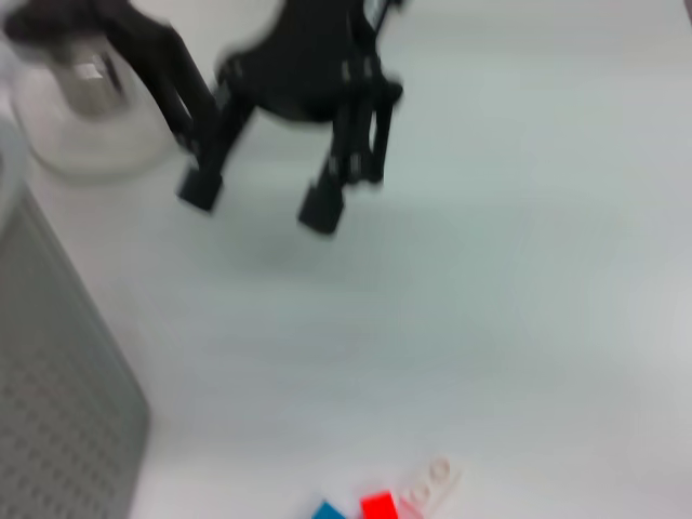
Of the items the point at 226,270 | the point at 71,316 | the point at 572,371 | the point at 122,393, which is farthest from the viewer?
the point at 226,270

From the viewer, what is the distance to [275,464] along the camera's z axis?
34.3 cm

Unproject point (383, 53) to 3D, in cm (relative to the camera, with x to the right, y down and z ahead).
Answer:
(3.8, -17.7, 55.6)

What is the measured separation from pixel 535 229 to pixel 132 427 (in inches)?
10.60

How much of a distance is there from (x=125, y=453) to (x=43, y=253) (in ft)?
0.397

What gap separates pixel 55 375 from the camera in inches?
9.94

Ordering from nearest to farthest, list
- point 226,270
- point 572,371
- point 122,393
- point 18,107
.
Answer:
point 122,393
point 572,371
point 226,270
point 18,107

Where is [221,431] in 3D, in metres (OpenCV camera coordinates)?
(-0.063, 0.091, 0.356)

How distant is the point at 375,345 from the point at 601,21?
1.207 ft

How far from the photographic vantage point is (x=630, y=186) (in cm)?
44.2

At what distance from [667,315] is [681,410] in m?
0.060

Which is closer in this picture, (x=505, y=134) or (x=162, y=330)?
(x=162, y=330)

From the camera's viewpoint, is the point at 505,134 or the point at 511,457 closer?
the point at 511,457

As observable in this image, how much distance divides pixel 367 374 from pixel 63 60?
0.903ft

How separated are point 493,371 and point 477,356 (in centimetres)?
1.2

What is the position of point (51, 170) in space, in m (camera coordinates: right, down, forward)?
(-0.215, -0.070, 0.498)

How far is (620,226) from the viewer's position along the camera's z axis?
0.422m

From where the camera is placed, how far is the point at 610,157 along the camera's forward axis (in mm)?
460

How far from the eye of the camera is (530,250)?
41.5 centimetres

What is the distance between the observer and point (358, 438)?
0.348 m

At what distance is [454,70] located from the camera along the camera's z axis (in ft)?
1.755

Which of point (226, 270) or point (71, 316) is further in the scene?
point (226, 270)

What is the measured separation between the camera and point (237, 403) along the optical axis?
1.200 ft
